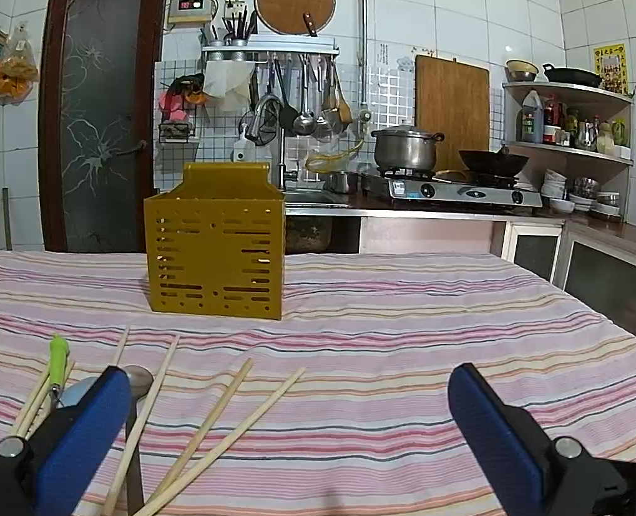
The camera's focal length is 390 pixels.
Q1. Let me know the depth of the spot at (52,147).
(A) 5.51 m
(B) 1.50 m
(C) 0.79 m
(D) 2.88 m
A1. (B)

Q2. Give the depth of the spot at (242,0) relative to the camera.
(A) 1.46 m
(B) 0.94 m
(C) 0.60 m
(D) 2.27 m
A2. (A)

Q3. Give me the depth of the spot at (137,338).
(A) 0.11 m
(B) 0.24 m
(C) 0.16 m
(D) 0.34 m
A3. (D)

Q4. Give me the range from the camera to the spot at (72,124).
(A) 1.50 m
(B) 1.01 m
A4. (A)

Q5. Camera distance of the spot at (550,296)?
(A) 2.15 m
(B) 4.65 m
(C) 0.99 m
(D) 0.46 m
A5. (D)

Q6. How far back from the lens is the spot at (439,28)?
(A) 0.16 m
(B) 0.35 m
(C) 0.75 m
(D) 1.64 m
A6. (D)

